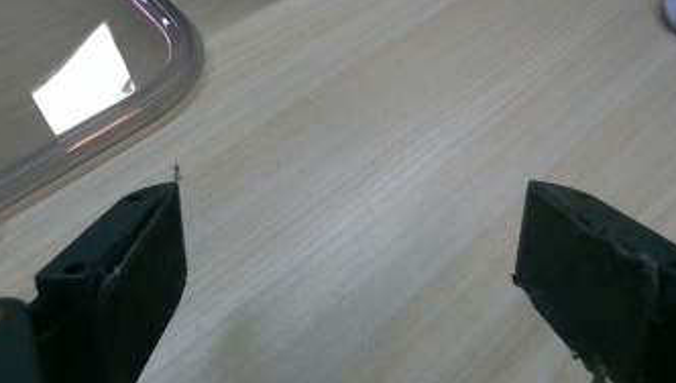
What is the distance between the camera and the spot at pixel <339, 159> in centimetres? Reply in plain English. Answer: The range from the camera to the spot at pixel <339, 159> is 15.5 cm.
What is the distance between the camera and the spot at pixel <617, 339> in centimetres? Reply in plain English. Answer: The range from the camera to the spot at pixel <617, 339> is 7.1 cm.
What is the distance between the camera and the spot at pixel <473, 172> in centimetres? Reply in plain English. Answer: The range from the camera to the spot at pixel <473, 172> is 15.4 cm.
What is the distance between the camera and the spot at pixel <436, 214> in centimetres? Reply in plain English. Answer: The range from the camera to the spot at pixel <436, 214> is 14.5 cm.
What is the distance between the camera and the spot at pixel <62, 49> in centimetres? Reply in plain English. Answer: The range from the camera to the spot at pixel <62, 49> is 17.8 cm.
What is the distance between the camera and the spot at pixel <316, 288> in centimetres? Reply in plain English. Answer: The range from the camera to the spot at pixel <316, 288> is 13.2 cm.
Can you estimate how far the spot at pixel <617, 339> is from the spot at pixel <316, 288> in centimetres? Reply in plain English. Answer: Measured in 3D, the distance from the spot at pixel <316, 288> to the spot at pixel <617, 339> is 7.9 cm.
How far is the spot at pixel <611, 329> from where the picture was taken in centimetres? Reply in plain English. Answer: The z-distance from the camera to the spot at pixel <611, 329> is 7.2 cm.
